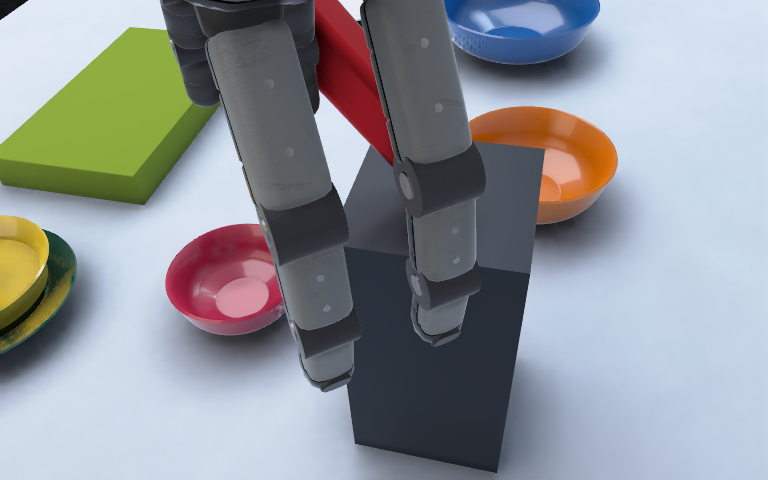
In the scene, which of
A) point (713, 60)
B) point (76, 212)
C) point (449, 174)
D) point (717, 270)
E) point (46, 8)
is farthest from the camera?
point (46, 8)

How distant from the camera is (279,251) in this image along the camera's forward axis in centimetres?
14.9

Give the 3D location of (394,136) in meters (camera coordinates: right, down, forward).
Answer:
(0.003, -0.025, 0.160)

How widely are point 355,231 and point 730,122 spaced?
1.686 feet

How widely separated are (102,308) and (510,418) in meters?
0.317

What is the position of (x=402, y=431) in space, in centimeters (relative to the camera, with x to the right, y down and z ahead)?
(1.1, 11.5, 39.5)

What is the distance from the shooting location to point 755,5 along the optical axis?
83.3 centimetres

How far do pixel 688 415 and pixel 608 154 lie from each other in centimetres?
22.4

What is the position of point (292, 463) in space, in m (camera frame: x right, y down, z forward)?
(-0.057, 0.140, 0.412)

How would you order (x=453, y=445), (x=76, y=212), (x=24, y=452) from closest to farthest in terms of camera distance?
(x=453, y=445)
(x=24, y=452)
(x=76, y=212)

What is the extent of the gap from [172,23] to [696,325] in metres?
0.410

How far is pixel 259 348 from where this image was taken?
47.7cm

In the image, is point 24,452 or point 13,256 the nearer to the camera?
point 24,452

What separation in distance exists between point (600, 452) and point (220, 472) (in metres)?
0.236

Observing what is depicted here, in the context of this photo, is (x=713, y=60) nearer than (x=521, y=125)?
No

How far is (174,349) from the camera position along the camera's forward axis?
48.0 cm

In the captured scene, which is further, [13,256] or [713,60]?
[713,60]

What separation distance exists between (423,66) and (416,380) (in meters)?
0.234

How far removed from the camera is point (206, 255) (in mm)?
514

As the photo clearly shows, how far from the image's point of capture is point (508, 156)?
0.338 metres

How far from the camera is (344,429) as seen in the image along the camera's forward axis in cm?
42.8

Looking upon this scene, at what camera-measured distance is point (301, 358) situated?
18.7 cm

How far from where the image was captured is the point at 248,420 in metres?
0.435
